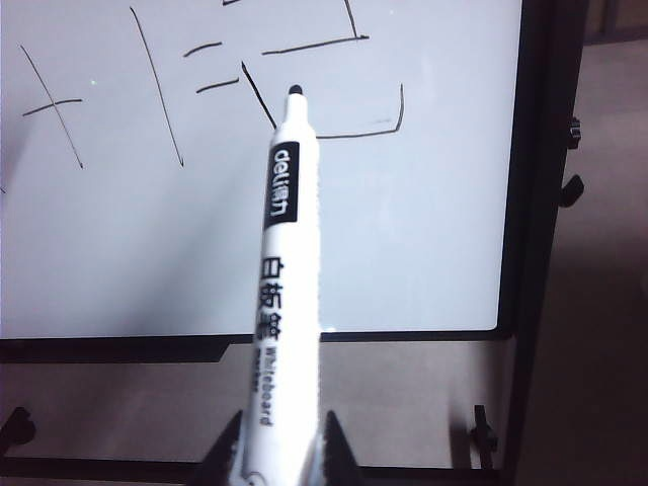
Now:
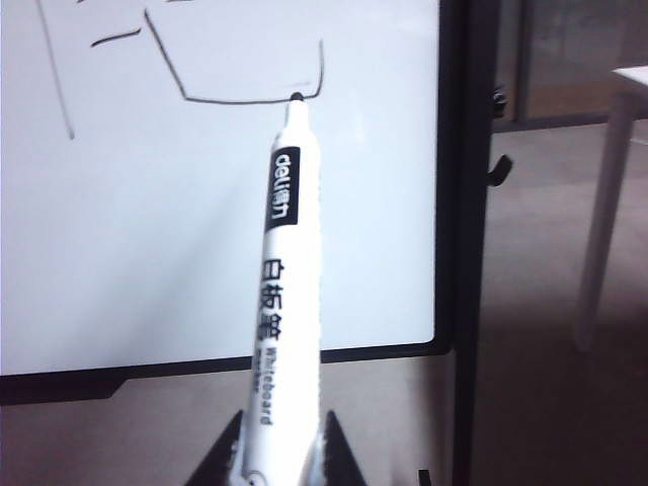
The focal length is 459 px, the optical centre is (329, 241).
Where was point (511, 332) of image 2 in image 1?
[577, 275]
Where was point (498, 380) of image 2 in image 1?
[559, 323]
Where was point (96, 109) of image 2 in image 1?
[202, 143]
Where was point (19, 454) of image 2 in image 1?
[125, 369]
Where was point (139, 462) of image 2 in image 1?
[225, 380]
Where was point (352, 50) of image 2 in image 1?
[432, 88]
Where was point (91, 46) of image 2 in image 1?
[197, 92]
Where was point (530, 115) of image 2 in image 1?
[618, 25]
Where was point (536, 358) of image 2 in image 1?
[600, 303]
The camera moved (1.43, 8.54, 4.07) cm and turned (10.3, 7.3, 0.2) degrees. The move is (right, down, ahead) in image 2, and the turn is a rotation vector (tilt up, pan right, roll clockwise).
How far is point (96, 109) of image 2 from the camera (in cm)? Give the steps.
Same point in image 1: (202, 143)
Lens distortion: small
Corrected for the turn = (202, 143) rotated by (-10.3, -7.3, -0.2) degrees = (140, 225)
Parallax in y = 225 − 109 = 116 px
Pixels from centre = 225 − 241 = -16 px
Depth = (focal length × move down − pixels from centre × move ahead) / parallax = (459 × 8.54 − (-16) × 4.07) / 116 = (3919.86 − (-65.12)) / 116 = 3984.98 / 116 = 34.4 cm
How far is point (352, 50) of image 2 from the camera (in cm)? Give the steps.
Same point in image 1: (432, 88)
Lens distortion: small
Corrected for the turn = (432, 88) rotated by (-10.3, -7.3, -0.2) degrees = (369, 177)
Parallax in y = 177 − 50 = 127 px
Pixels from centre = 177 − 241 = -64 px
Depth = (focal length × move down − pixels from centre × move ahead) / parallax = (459 × 8.54 − (-64) × 4.07) / 127 = (3919.86 − (-260.48)) / 127 = 4180.34 / 127 = 32.9 cm
